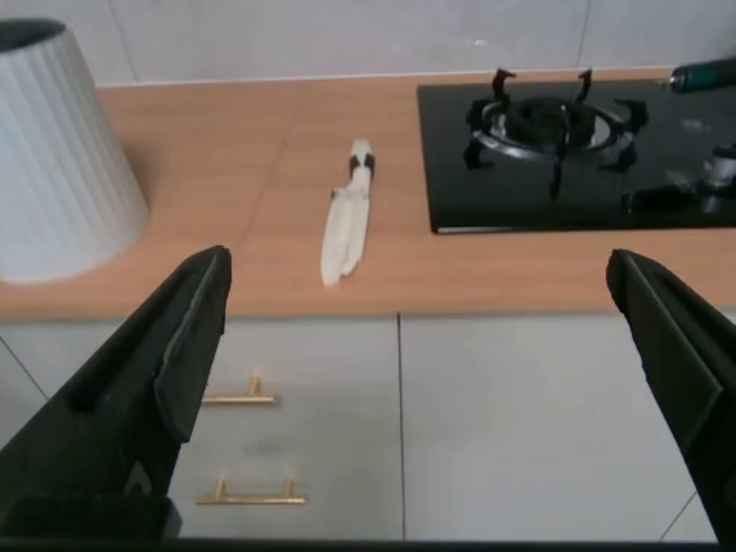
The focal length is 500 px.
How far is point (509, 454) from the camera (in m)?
0.715
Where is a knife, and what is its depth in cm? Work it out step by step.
Location: (347, 230)
Edge pixels: (330, 210), (368, 216)
Size in pixels = √((368 − 330)² + (216 − 210)²) = 38 px
Actual size ≈ 4.1 cm
Distance = focal length × actual size ÷ size in pixels = 500 × 4.1 ÷ 38 = 53.9 cm
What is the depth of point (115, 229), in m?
0.495
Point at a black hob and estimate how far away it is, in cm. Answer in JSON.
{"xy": [634, 131], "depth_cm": 67.2}
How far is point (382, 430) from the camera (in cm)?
66.3
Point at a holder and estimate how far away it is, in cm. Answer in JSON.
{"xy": [26, 146], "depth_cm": 40.8}
